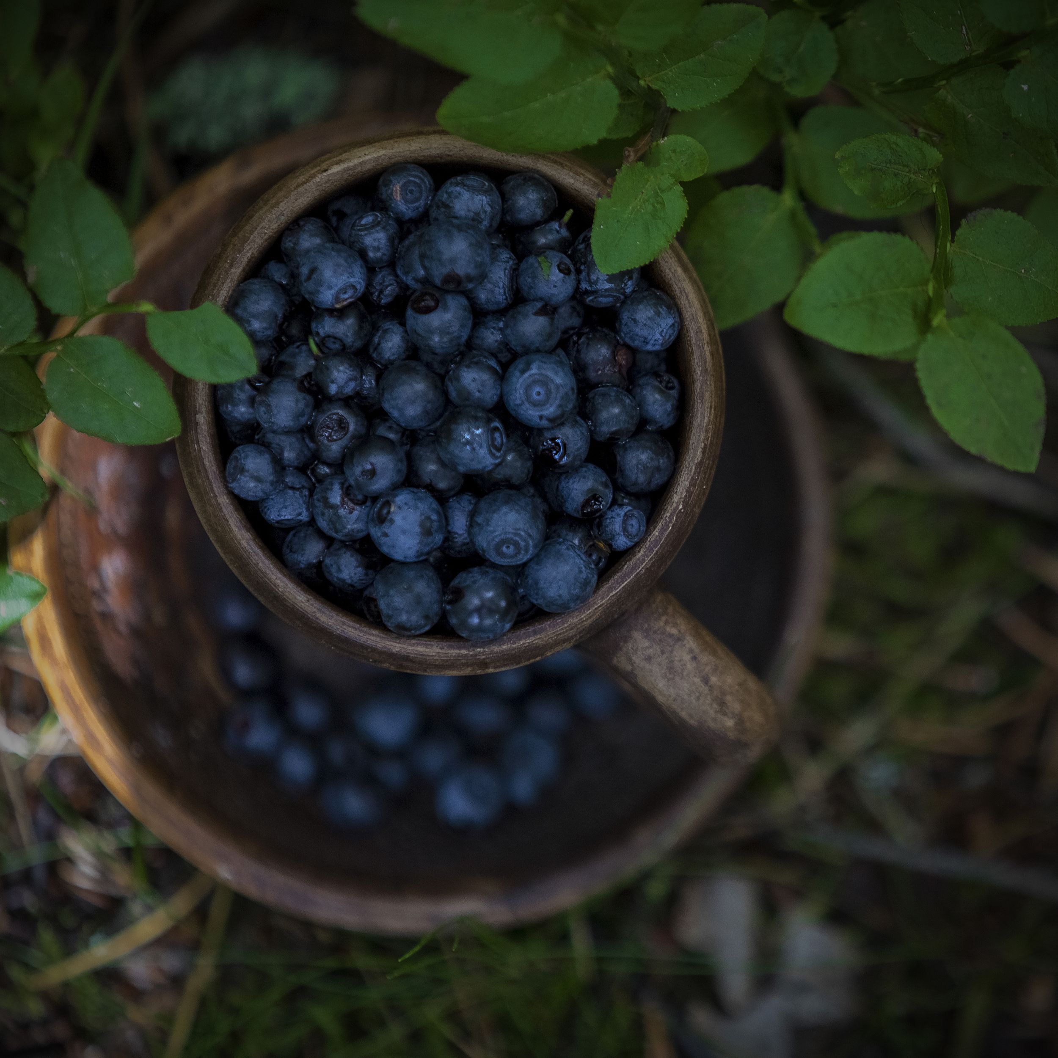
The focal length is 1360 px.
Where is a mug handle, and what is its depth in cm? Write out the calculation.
Pixel: (689, 680)
Endpoints: (619, 619), (765, 748)
Size in the image = sqrt((765 - 619)**2 + (748 - 619)**2) = 195 px
Physical size ~ 2.9 cm
Distance = focal length * physical size / size in the image = 1360 * 2.9 / 195 = 20.2 cm
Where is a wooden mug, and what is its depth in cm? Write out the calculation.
Pixel: (618, 596)
Endpoints: (246, 215), (762, 748)
Size in the image = sqrt((762 - 246)**2 + (748 - 215)**2) = 742 px
Physical size ~ 10.7 cm
Distance = focal length * physical size / size in the image = 1360 * 10.7 / 742 = 19.6 cm
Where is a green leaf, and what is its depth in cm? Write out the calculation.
Pixel: (536, 108)
Endpoints: (439, 121), (619, 95)
Size in the image = sqrt((619 - 439)**2 + (121 - 95)**2) = 182 px
Physical size ~ 2.3 cm
Distance = focal length * physical size / size in the image = 1360 * 2.3 / 182 = 17.2 cm
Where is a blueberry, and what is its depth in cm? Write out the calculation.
Pixel: (507, 527)
Endpoints: (481, 497), (531, 557)
Size in the image = sqrt((531 - 481)**2 + (557 - 497)**2) = 78 px
Physical size ~ 1.1 cm
Distance = focal length * physical size / size in the image = 1360 * 1.1 / 78 = 19.2 cm
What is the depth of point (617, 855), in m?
0.25
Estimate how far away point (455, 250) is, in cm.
18.5
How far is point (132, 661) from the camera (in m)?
0.24
